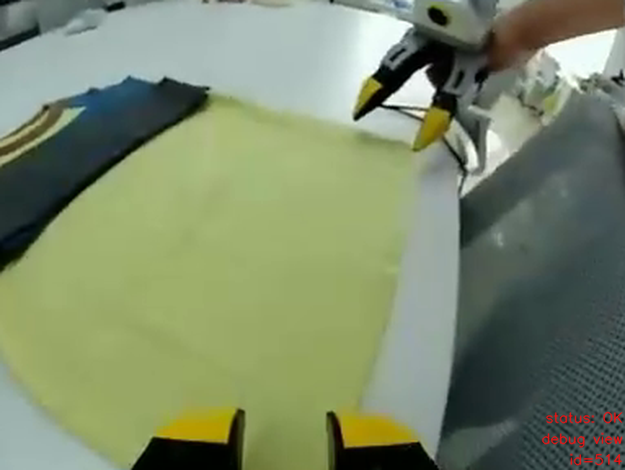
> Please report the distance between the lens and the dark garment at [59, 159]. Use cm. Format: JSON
{"value_cm": 25}
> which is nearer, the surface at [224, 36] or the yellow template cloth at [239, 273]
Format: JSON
{"value": "yellow template cloth at [239, 273]"}
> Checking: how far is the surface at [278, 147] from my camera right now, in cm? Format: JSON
{"value_cm": 32}
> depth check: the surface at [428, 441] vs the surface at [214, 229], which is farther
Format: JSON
{"value": "surface at [214, 229]"}
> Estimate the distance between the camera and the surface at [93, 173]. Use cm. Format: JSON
{"value_cm": 24}
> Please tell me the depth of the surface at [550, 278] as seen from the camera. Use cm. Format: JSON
{"value_cm": 18}
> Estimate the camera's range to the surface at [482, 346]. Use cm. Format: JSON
{"value_cm": 20}
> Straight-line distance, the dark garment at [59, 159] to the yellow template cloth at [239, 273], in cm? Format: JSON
{"value_cm": 21}
